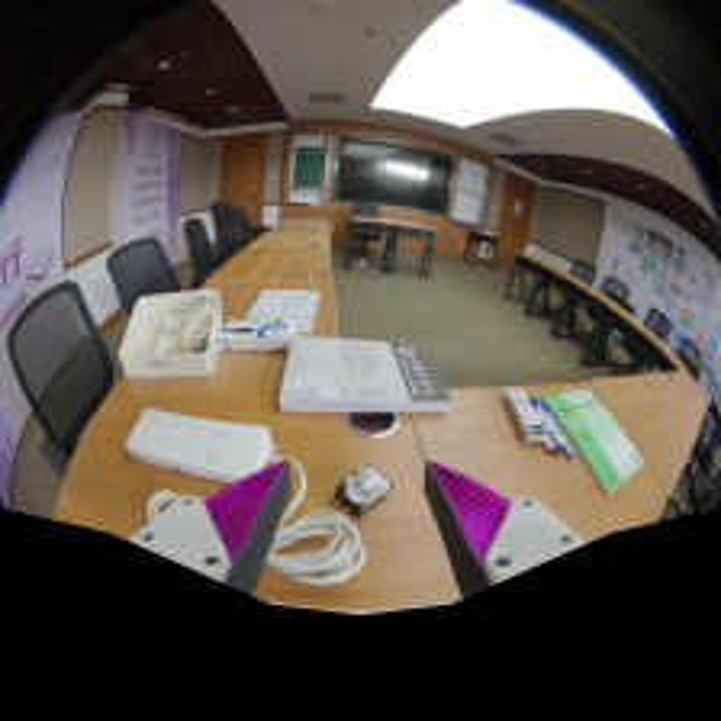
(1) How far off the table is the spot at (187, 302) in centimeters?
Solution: approximately 10.1 cm
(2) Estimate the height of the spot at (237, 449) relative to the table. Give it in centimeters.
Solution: approximately 2.8 cm
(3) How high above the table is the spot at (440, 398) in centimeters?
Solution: approximately 2.5 cm
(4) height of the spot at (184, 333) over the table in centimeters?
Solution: approximately 7.1 cm
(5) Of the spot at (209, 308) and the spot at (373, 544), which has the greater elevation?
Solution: the spot at (209, 308)
